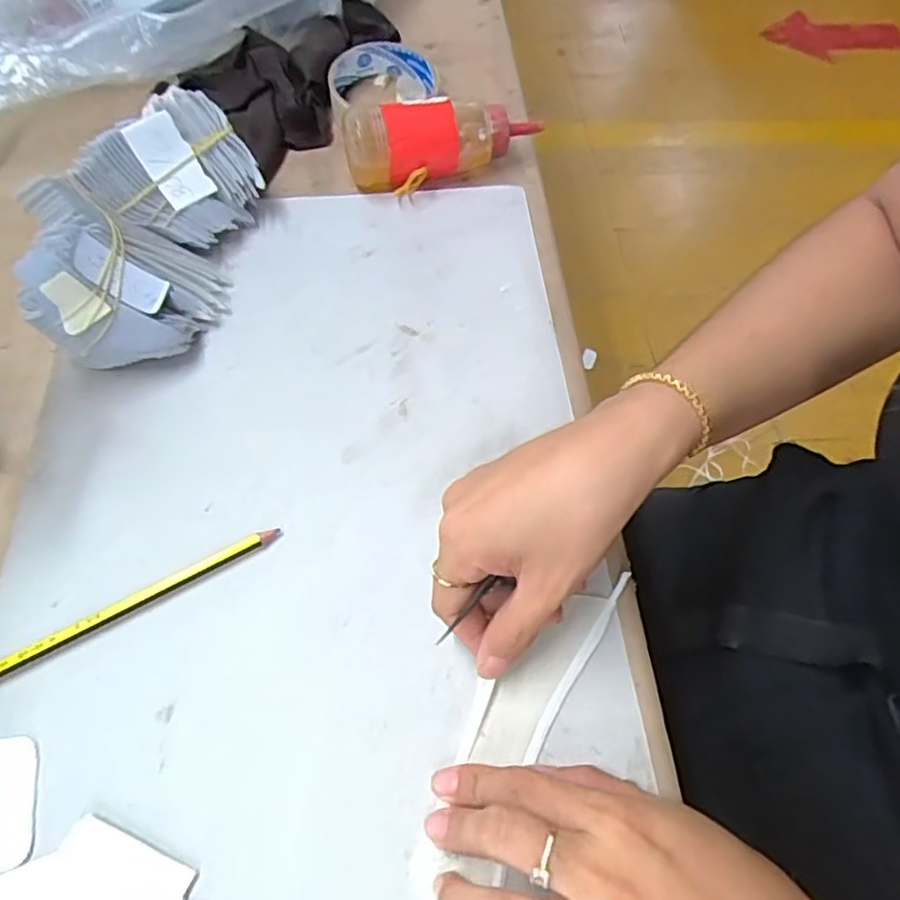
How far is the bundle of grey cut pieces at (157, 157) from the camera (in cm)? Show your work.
Endpoints: (152, 97), (245, 225)
Real size ≈ 10.2 cm
Apparent size = √((245 - 152)² + (225 - 97)²) = 158 px
Focal length ≈ 670 px
Depth = focal length × real size / apparent size = 670 × 10.2 / 158 = 43.3 cm
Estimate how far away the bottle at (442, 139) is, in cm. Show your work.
Endpoints: (344, 150), (542, 129)
Real size ≈ 14.2 cm
Apparent size = √((542 - 344)² + (150 - 129)²) = 199 px
Depth = focal length × real size / apparent size = 670 × 14.2 / 199 = 47.8 cm
